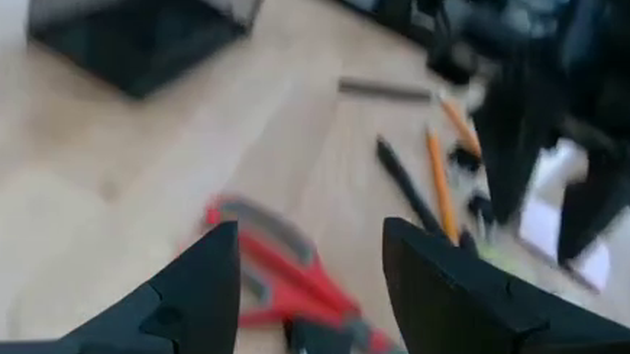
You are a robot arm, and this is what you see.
Identify the one closer to the camera: the point at (584, 289) or the point at (611, 116).
point at (611, 116)
Does the point at (25, 169) or the point at (164, 110) sit farther from the camera?
point at (164, 110)
In the actual world, the point at (96, 212) is how far from the point at (574, 198) (inches)? Leave out the unit.
10.5
Which of the point at (574, 198) and the point at (312, 23) is the camera farther from?
point at (312, 23)
Taking 4.3 in as the threshold, is the point at (96, 212) beyond it from the camera? Yes or no?
Yes
